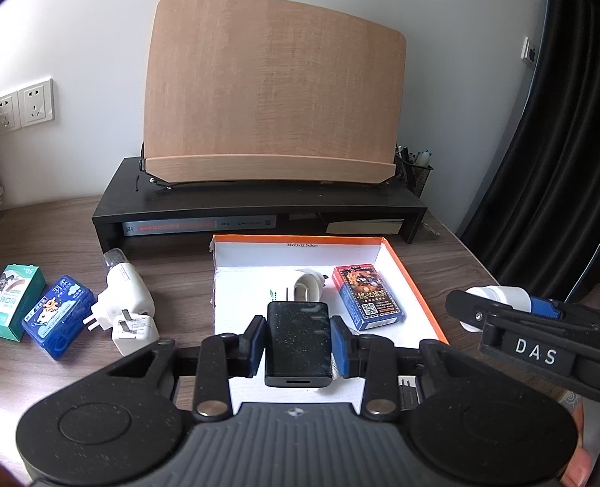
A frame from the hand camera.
How far does the camera sit from the spot at (416, 367), in m? Return JSON.
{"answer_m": 0.086}

depth of the spot at (142, 41)
(Unit: m) Return JSON.
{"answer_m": 0.330}

Could you figure out which of the spot at (114, 172) and the spot at (302, 393) is farther away? Return JSON.
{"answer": "spot at (114, 172)"}

Seen from the camera, which is farther off, the spot at (282, 237) or the spot at (331, 375)? Return JSON.
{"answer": "spot at (282, 237)"}

In this image, is the spot at (238, 98) over 0.6 meters away from the camera? Return JSON.
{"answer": false}

Please estimate how far the spot at (331, 375) lies from the spot at (238, 98). (Unit: m) Return JSON.
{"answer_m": 0.351}

